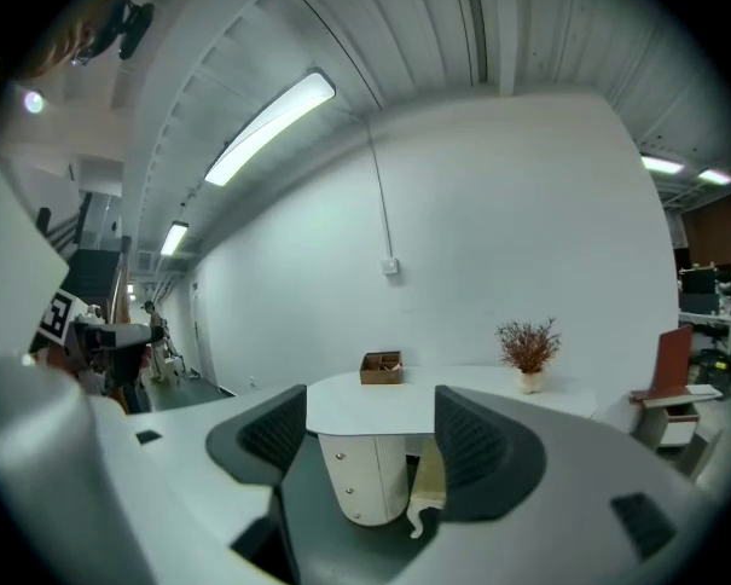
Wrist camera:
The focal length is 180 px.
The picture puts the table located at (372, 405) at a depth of 25.0in.
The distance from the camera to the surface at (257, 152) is 51.0in.
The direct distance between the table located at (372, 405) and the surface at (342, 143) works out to 69.6in.
